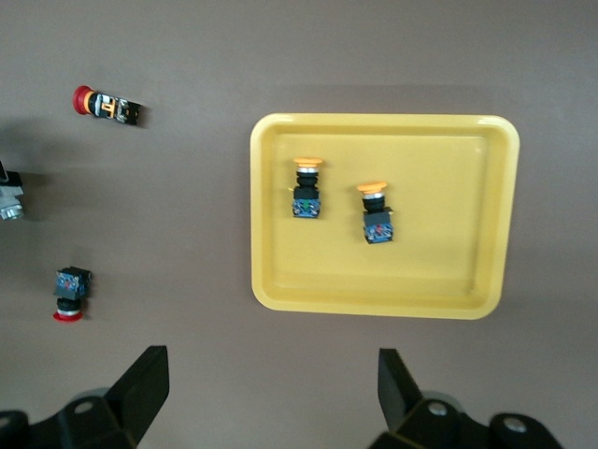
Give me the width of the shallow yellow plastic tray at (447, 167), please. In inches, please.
13.1 in

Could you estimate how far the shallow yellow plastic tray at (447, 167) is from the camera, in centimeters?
47.5 cm

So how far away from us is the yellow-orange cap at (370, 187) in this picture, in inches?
18.1 in

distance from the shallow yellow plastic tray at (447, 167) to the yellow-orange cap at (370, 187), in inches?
4.3 in

